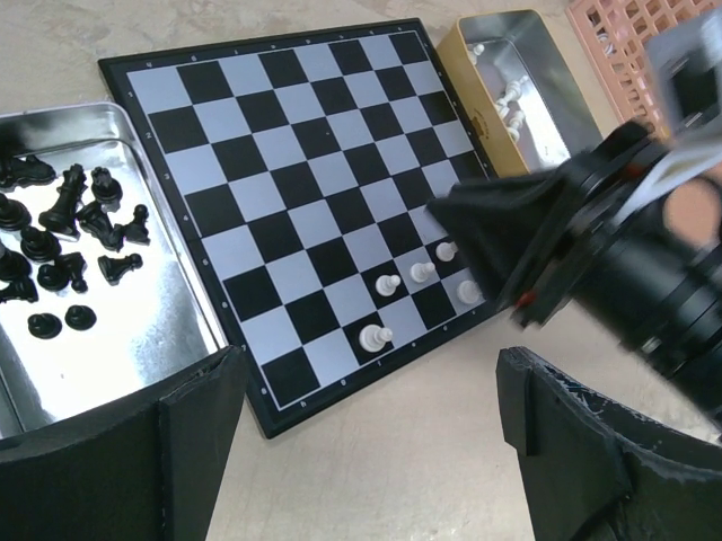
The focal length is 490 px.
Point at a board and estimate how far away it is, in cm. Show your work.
Pixel: (305, 129)
Opposite edges: (260, 38), (405, 363)
Size in pixels = √((405 − 260)² + (363 − 38)²) = 356 px
Real size ≈ 28.0 cm
Depth = focal length × real size ÷ size in pixels = 490 × 28.0 ÷ 356 = 38.5 cm
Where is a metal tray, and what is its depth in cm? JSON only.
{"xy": [49, 378], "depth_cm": 28.4}
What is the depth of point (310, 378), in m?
0.336
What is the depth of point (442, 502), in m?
0.371
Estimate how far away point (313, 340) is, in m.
0.342
